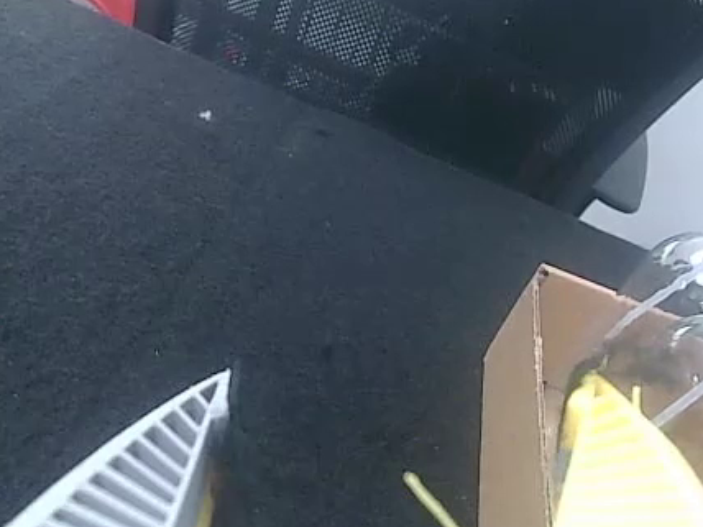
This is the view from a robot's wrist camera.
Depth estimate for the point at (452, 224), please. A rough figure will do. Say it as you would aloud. thirty-seven centimetres
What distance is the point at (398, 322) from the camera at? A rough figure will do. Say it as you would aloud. thirty centimetres
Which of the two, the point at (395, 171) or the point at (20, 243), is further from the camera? the point at (395, 171)
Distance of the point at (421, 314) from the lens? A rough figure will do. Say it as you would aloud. thirty-one centimetres
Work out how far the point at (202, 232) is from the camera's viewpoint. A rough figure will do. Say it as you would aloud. thirty centimetres
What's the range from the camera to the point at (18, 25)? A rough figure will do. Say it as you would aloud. thirty-six centimetres
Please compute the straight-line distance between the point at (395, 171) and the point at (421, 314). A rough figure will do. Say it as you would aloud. ten centimetres
